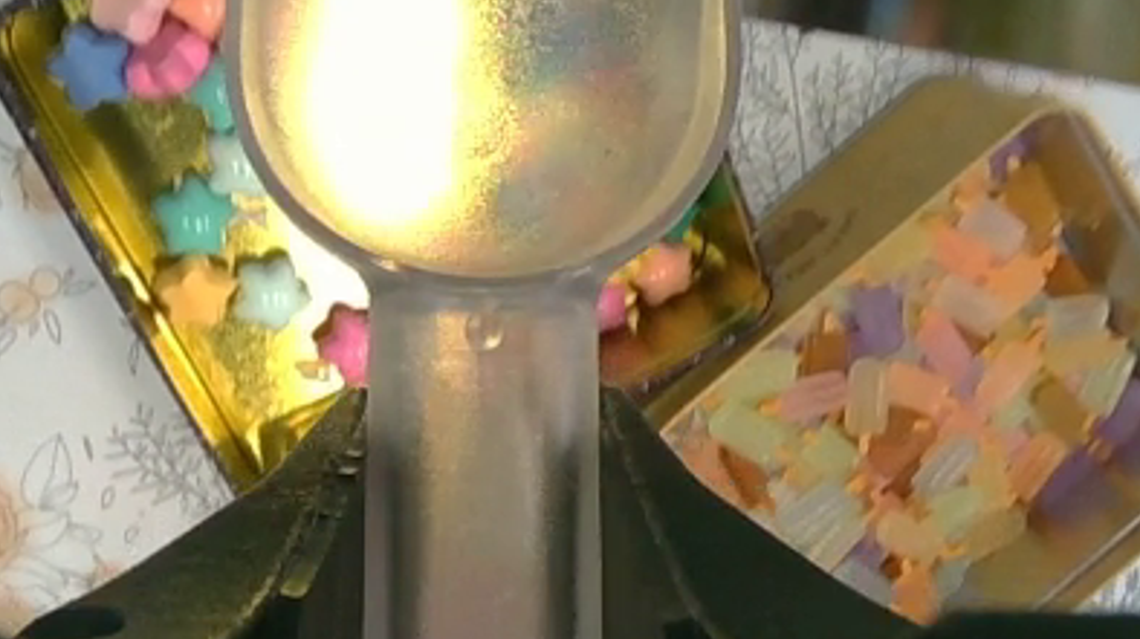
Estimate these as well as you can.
<question>Looking at the teal star candy at [192, 212], how wide is it? I need it in m. Digits only.</question>
<answer>0.022</answer>
<question>The gold tin at [950, 122] — depth? I need it in m. Digits only.</question>
<answer>0.367</answer>
<question>Compare the depth of the scoop and the teal star candy at [192, 212]. Which is farther?</question>
<answer>teal star candy</answer>
